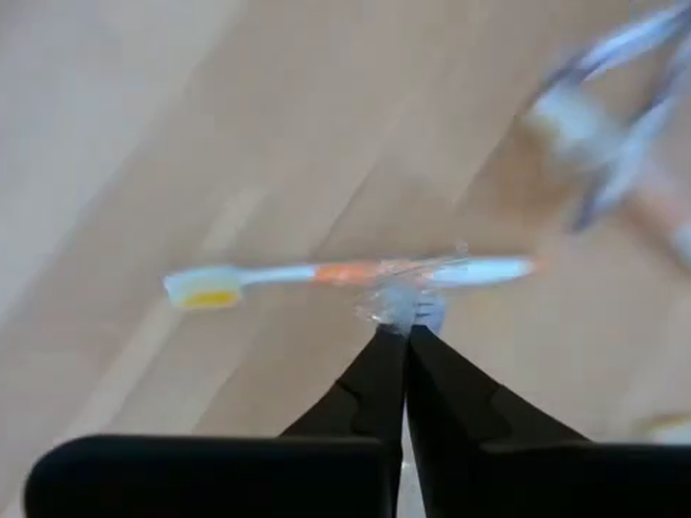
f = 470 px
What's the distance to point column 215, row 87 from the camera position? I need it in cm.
21.5 centimeters or so.

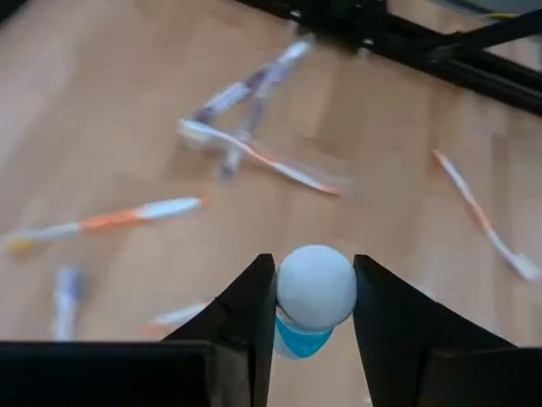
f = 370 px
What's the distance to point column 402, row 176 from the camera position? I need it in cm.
44.0 centimeters or so.

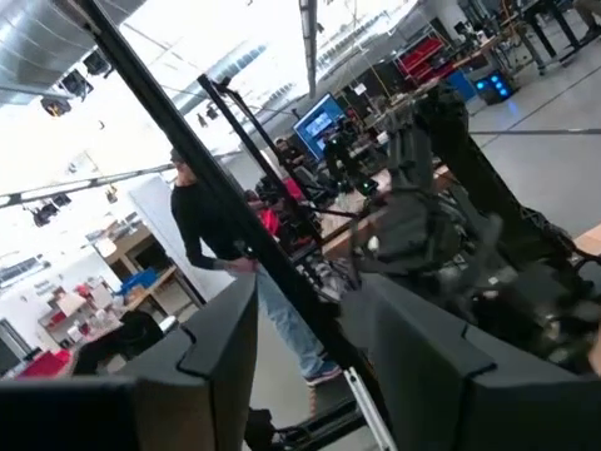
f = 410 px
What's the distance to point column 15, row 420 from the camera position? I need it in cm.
3.3 centimeters or so.

